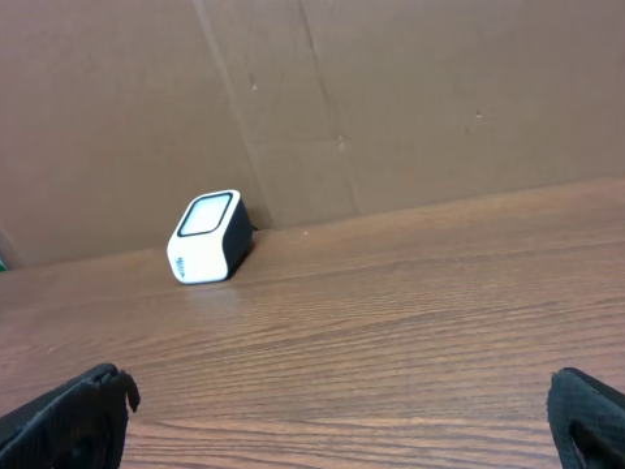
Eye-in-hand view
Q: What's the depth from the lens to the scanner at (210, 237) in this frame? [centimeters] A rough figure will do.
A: About 58 cm
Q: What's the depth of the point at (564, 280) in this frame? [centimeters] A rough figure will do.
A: About 38 cm
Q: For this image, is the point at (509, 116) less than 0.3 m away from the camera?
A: No
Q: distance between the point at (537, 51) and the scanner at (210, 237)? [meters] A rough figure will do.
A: About 0.48 m
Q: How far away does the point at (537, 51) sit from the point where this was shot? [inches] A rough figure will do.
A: About 19 in
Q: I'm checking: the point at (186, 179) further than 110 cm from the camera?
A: No
